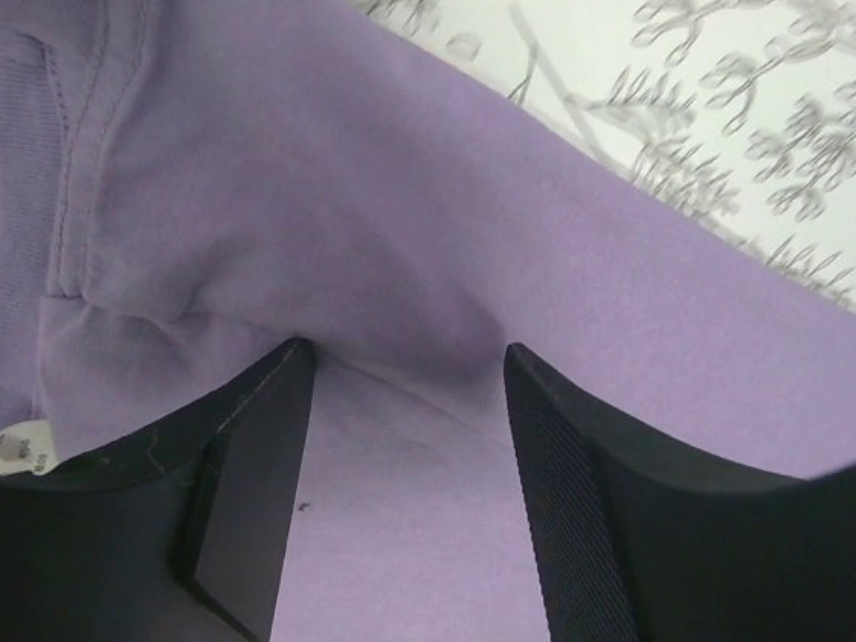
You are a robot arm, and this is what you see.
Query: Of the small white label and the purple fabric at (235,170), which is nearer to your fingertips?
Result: the purple fabric
